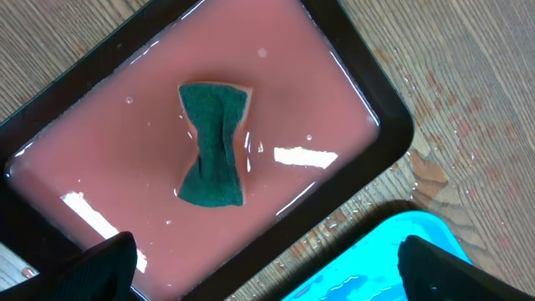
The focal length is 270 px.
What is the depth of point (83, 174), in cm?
20.8
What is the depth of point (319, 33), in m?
0.211
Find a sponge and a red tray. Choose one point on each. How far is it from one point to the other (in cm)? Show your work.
Sponge: pixel (214, 144), depth: about 19.3 cm
Red tray: pixel (318, 75), depth: about 21.8 cm
Offset in the image plane: about 9.6 cm
Depth offset = 21.8 - 19.3 = 2.5 cm
Total distance = sqrt(offset in the image plane^2 + depth offset^2) = sqrt(9.6^2 + 2.5^2) = 9.9 cm
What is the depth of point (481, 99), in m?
0.249
